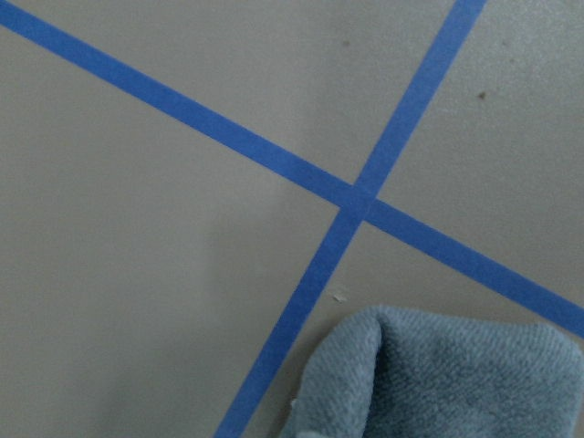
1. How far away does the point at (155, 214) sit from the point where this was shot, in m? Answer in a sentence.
Its depth is about 0.179 metres.
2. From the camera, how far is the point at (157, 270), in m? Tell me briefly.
Somewhere near 0.181 metres.
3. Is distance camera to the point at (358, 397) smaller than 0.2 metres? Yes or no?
yes
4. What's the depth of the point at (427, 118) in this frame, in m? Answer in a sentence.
The camera is 0.163 metres from the point at (427, 118).
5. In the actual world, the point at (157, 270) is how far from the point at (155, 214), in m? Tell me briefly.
About 0.024 metres, straight-line.
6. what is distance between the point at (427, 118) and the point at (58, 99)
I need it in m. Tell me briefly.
Best guess: 0.154 metres.
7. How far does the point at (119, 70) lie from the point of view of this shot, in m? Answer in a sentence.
I'd say 0.177 metres.
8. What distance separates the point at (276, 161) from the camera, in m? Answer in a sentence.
The camera is 0.171 metres from the point at (276, 161).
